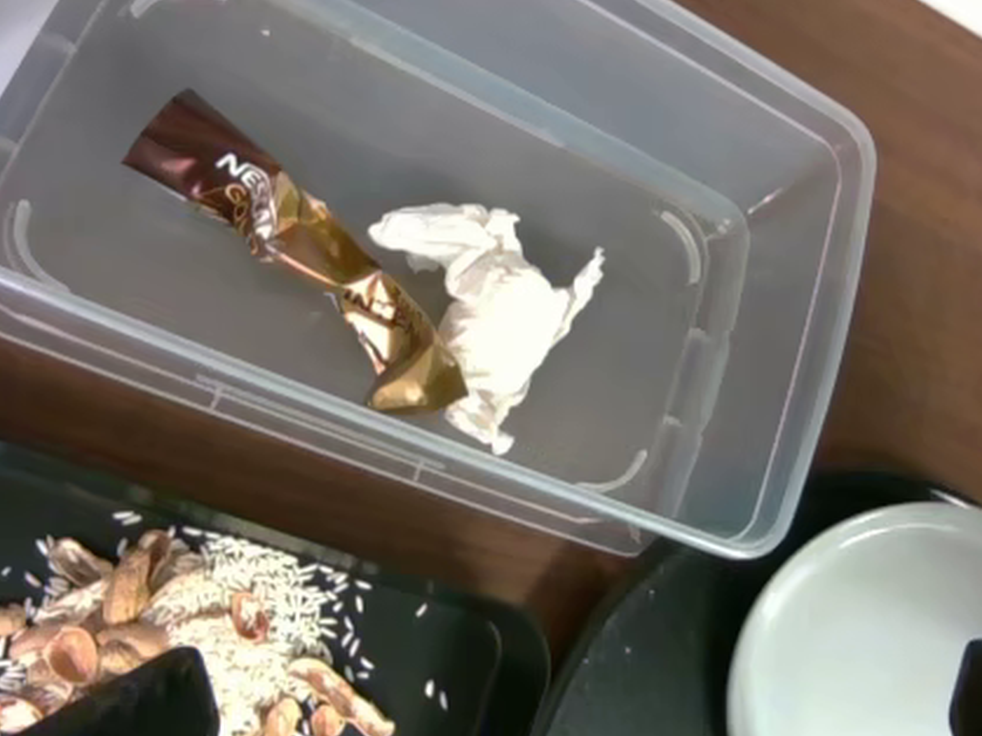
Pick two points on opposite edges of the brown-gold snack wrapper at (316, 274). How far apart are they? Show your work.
Actual size ≈ 14.5 cm
Endpoints: (157, 117), (447, 404)
Size in pixels = √((447 - 157)² + (404 - 117)²) = 408 px
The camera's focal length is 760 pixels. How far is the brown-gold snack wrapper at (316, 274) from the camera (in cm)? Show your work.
Depth = focal length · actual size / size in pixels = 760 · 14.5 / 408 = 27.0 cm
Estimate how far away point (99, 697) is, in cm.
7.7
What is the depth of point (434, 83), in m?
0.353
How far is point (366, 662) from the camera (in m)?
0.310
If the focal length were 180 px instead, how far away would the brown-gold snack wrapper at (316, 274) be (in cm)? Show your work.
Depth = focal length · actual size / size in pixels = 180 · 14.5 / 408 = 6.4 cm
